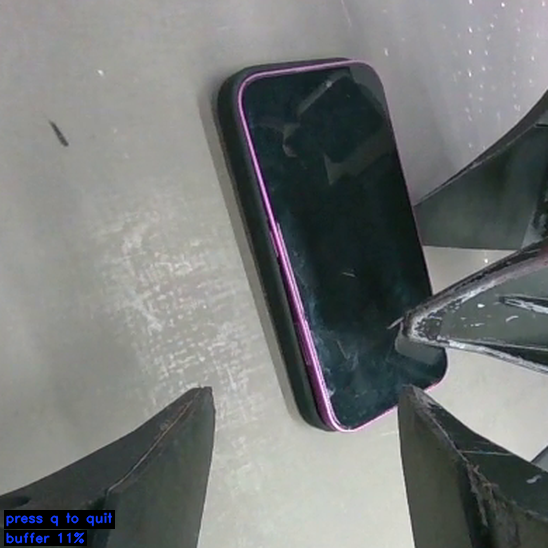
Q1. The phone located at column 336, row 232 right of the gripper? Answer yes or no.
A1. Yes.

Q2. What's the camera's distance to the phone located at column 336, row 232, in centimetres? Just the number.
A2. 22.7

